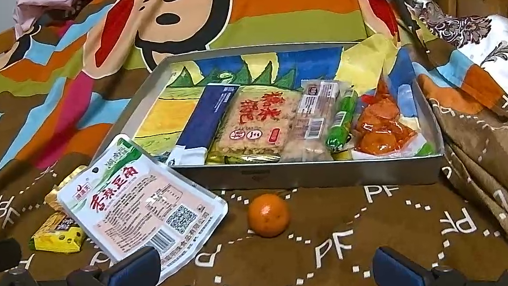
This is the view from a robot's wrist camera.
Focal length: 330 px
- Starting at the yellow snack bar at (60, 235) in the picture, which direction, right or left, leads horizontally to the small orange at (268, 212)?
- right
- If this photo were printed on thin paper and viewed through the back against a light, would the small orange at (268, 212) appear to the left or right of the yellow snack bar?
- left
